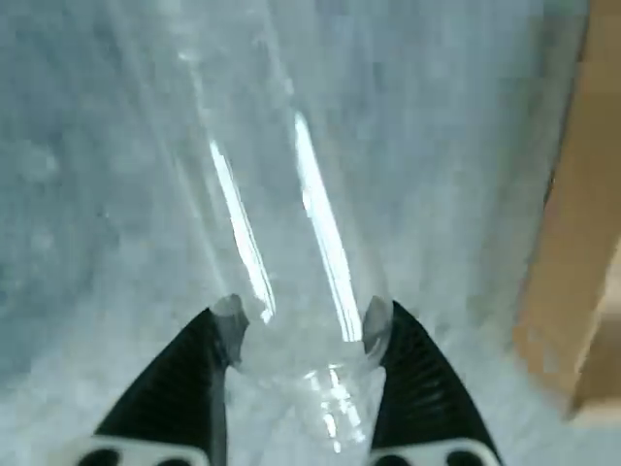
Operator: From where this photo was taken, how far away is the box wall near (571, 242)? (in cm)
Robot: around 17.1 cm
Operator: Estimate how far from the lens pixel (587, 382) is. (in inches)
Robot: around 7.6 in
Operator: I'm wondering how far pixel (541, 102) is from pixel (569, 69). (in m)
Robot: around 0.015 m
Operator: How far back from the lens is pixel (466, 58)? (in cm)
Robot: around 15.4 cm
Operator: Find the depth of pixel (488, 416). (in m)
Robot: around 0.221 m
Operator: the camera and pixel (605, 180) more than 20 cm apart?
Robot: no
